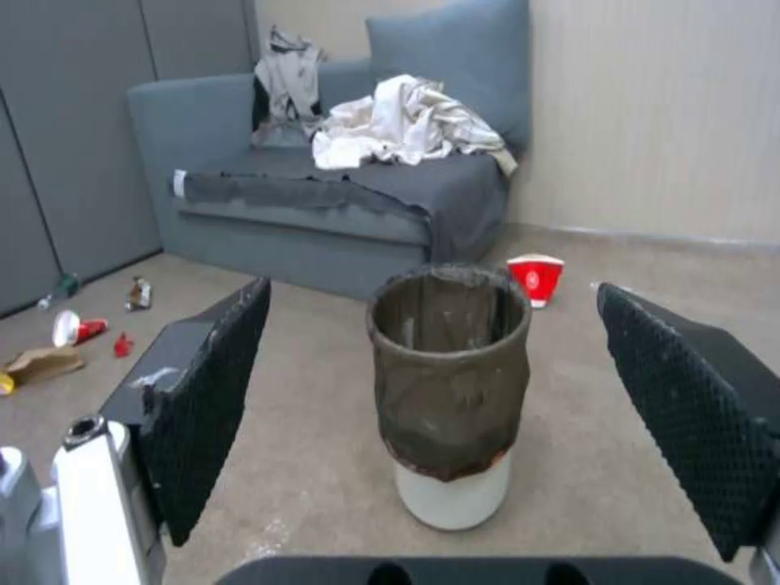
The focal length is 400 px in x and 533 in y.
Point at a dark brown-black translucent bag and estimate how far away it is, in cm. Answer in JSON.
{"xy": [450, 382], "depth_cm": 50.6}
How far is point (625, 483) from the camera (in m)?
0.645
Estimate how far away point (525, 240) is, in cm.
153.6
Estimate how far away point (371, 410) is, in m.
0.851
